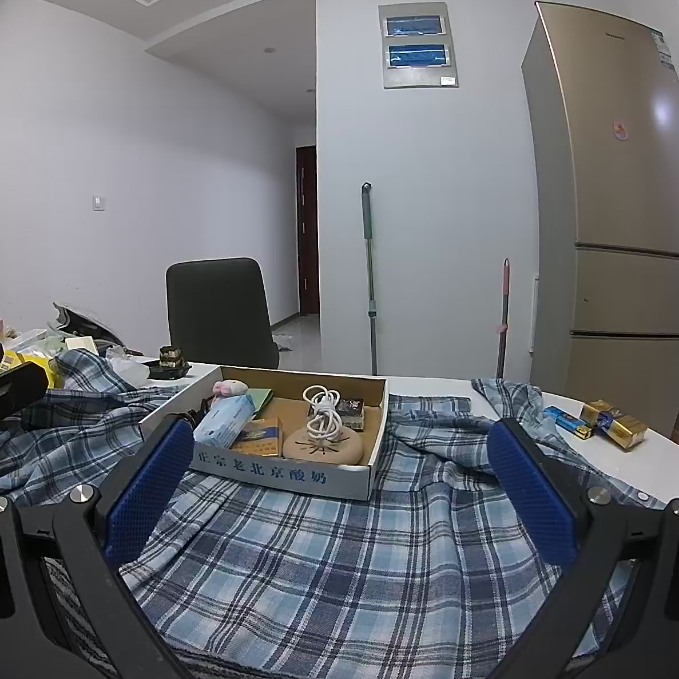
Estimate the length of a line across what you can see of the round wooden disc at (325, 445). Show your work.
Real span ≈ 7.8 cm
Opposite edges: (283, 445), (362, 445)
Span in the image = 362 − 283 = 79 px
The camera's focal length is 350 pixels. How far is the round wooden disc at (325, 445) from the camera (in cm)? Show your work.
Distance from the camera = focal length × real span ÷ span in the image = 350 × 7.8 ÷ 79 = 34.6 cm
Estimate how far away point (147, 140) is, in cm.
188.2
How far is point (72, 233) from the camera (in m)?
1.464
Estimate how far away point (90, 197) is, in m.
1.537
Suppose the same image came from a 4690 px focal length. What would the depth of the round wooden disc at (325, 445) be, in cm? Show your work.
Distance from the camera = focal length × real span ÷ span in the image = 4690 × 7.8 ÷ 79 = 463.1 cm
